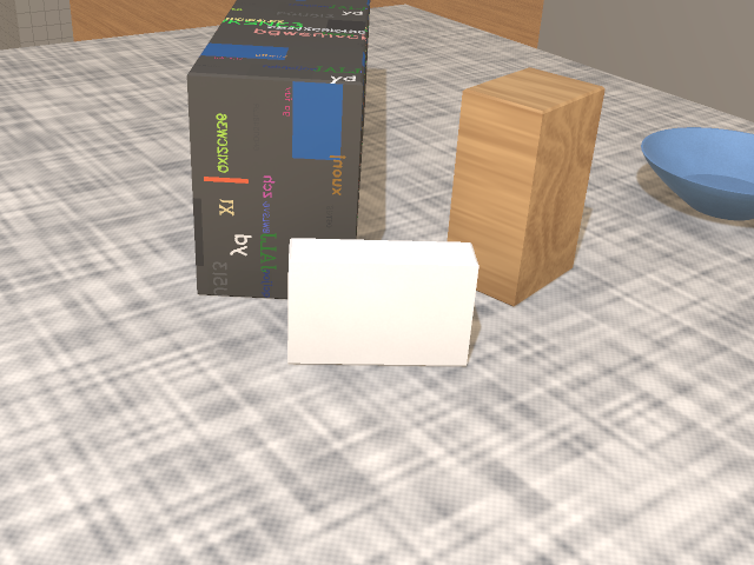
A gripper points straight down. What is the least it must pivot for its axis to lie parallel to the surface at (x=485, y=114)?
about 0 deg
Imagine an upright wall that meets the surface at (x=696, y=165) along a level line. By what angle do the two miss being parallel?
about 51 deg
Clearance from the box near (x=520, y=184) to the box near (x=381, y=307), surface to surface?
about 3.2 centimetres
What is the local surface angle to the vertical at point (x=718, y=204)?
about 48 deg
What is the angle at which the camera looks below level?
about 29 deg
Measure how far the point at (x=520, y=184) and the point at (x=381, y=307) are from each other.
about 6.8 centimetres
